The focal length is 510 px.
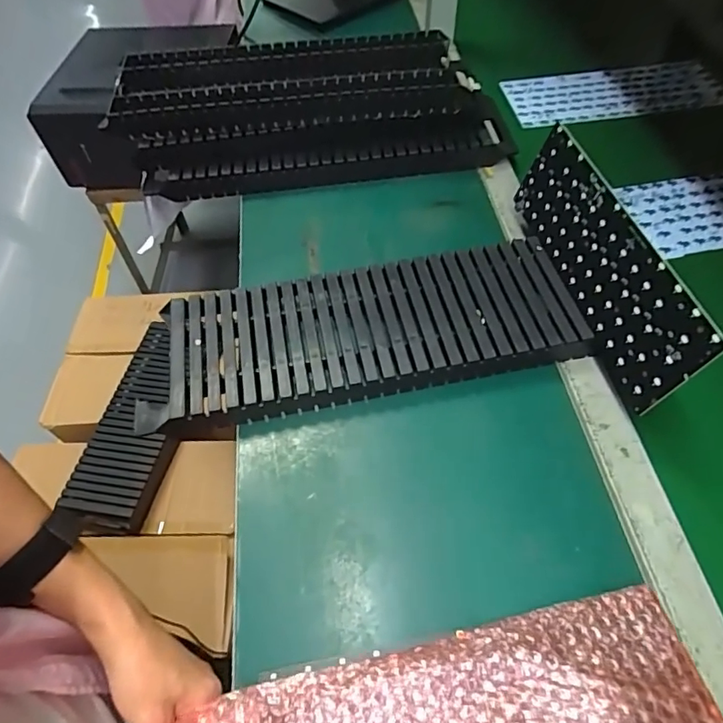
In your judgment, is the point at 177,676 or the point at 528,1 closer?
the point at 177,676

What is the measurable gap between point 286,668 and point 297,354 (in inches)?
9.47

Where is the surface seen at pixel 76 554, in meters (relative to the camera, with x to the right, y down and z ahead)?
(-0.178, 0.121, 0.318)

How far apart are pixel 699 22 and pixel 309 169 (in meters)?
0.795

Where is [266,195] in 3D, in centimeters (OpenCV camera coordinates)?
(-11.9, -20.8, 63.7)

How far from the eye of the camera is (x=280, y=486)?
42.5cm

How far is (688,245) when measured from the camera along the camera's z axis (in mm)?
569

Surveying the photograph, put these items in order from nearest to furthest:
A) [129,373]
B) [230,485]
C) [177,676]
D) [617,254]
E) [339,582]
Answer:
[177,676] → [339,582] → [617,254] → [230,485] → [129,373]

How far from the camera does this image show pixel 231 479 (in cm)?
94.4

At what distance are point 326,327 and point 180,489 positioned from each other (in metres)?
0.611

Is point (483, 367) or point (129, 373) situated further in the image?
point (129, 373)

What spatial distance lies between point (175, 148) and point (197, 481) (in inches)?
23.40

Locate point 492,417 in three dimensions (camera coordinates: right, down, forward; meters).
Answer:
(0.117, 0.050, 0.454)

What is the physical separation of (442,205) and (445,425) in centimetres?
29.2

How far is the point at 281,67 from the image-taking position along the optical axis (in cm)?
64.3

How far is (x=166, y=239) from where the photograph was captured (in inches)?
62.48

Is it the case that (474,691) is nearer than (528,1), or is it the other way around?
(474,691)

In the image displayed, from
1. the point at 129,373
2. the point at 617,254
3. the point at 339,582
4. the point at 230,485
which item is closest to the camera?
the point at 339,582

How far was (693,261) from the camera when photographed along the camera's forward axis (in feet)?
1.849

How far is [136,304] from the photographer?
121.5 centimetres

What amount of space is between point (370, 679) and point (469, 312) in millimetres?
310

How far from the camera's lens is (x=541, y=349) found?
45.5 centimetres

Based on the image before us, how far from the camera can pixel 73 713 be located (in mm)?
306
